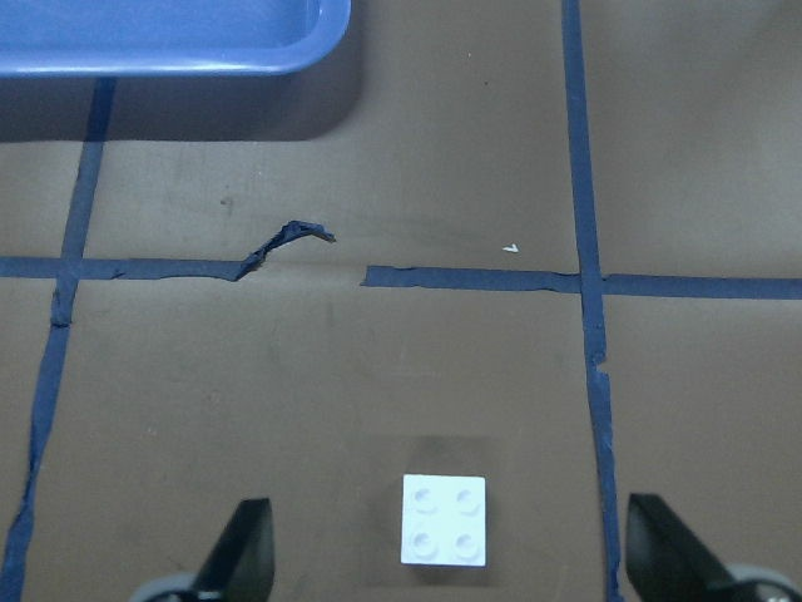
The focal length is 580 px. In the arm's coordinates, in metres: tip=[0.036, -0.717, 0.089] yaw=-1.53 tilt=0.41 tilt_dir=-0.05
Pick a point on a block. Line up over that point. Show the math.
Block: pixel (444, 507)
Where the gripper would land: (431, 508)
Offset right in the image ~ 0.005 m
Offset up in the image ~ 0.000 m
Image right, in the arm's axes = (cos(yaw), sin(yaw)) = (cos(-1.53), sin(-1.53)) = (0.041, -0.999)
Image up, in the arm's axes = (-sin(yaw), cos(yaw)) = (0.999, 0.041)
Move = offset right * image right + offset up * image up = 0.005 * (0.041, -0.999) + 0.000 * (0.999, 0.041) = (0.000, -0.005) m
Target = tip + move = (0.036, -0.717) + (0.000, -0.005) = (0.036, -0.722) m
Distance to move = sqrt(0.000**2 + (-0.005)**2) = 0.005 m
Lined up to begin with (within 0.02 m)? 0.005 < 0.02, so yes
